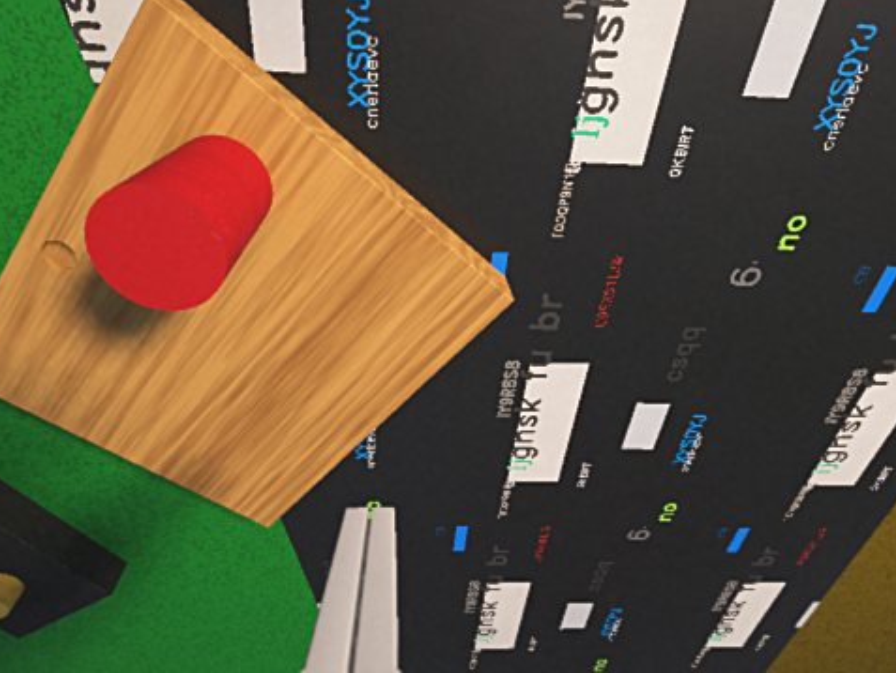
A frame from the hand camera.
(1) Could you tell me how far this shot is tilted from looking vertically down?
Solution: 32 degrees
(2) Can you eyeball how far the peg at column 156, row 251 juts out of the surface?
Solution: 7 cm
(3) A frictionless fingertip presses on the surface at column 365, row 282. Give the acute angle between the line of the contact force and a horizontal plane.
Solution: 90 degrees
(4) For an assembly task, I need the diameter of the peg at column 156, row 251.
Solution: 4 cm
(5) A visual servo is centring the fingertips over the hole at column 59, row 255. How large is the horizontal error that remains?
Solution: 14 cm
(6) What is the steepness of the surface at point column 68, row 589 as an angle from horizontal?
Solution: 0 degrees
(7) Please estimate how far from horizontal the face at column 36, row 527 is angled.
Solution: 90 degrees
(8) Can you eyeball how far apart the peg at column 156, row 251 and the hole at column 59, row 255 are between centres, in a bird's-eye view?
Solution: 8 cm
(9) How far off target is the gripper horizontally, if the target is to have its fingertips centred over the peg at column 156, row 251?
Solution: 8 cm
